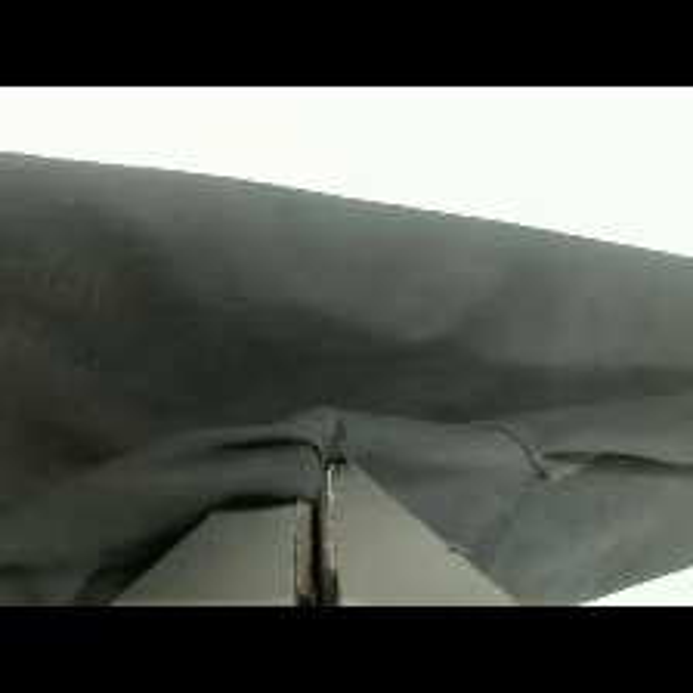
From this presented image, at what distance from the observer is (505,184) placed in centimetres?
26.6

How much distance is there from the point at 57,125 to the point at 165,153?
28 millimetres

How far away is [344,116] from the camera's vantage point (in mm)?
223

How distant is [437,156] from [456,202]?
18mm

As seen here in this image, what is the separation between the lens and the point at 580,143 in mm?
284

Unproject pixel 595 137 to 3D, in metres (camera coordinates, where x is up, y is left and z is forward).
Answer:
(0.086, -0.106, 0.288)

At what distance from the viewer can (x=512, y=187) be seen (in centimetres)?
26.8

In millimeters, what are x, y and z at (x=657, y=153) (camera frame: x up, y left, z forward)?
(86, -140, 311)

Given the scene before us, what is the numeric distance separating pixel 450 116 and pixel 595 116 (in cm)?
7.5

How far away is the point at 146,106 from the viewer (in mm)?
190

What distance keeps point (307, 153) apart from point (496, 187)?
80 millimetres

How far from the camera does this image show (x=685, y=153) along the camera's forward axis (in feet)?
1.055

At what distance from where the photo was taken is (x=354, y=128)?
0.226 meters

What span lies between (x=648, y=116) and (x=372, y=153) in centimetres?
14.1

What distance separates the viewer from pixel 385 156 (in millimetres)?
235

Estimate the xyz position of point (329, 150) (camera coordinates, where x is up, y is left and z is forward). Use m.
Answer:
(0.063, -0.002, 0.223)

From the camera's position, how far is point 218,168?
204 millimetres
